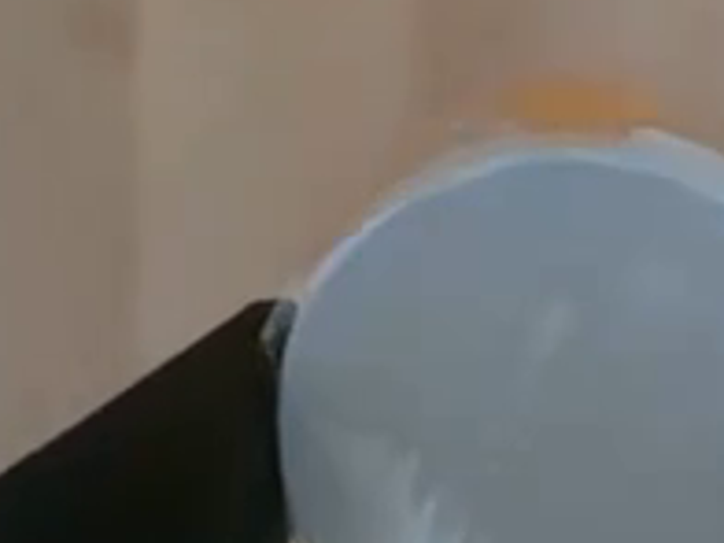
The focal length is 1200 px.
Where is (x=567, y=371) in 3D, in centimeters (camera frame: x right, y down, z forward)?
(1.5, 0.7, 9.0)

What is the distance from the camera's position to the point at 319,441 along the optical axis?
93 millimetres

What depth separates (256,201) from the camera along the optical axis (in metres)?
0.199

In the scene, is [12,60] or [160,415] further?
[12,60]

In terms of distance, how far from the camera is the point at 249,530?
89mm

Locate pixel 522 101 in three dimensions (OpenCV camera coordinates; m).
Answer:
(0.026, -0.028, 0.193)

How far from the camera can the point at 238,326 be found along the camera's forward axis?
0.331 feet

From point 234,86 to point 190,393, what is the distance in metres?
0.117

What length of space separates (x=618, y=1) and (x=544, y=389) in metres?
0.115

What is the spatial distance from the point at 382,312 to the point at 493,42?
11.0cm

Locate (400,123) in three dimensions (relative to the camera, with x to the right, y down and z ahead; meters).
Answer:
(0.007, -0.024, 0.195)

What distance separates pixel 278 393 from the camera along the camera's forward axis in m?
0.093

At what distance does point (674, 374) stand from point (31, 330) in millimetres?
141

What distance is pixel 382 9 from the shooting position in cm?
19.2

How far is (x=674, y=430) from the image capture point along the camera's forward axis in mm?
90

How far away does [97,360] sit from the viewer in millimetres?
206

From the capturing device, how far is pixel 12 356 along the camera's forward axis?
8.16 inches

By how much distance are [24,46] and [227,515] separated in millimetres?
135

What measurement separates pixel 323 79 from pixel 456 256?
11.0 cm
